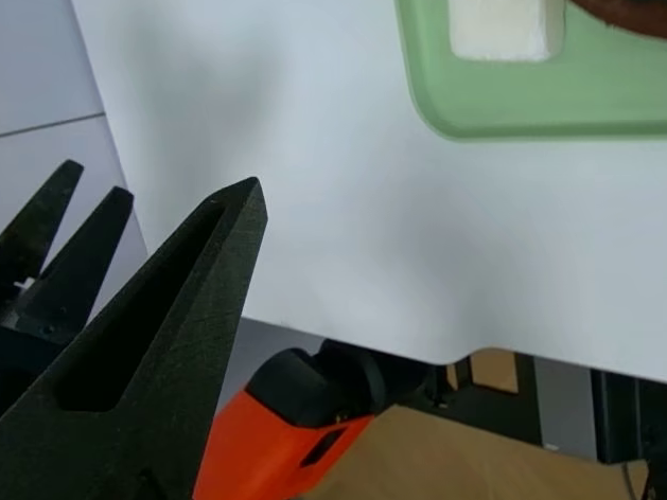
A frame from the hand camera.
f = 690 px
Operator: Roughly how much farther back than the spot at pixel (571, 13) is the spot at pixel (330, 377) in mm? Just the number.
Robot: 239
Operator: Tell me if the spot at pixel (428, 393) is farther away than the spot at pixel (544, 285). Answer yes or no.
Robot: yes
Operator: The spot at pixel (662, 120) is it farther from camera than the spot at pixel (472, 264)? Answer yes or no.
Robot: no
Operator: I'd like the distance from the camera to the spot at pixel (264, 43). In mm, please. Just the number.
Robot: 521
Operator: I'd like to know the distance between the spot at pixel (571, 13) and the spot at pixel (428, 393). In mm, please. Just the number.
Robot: 405
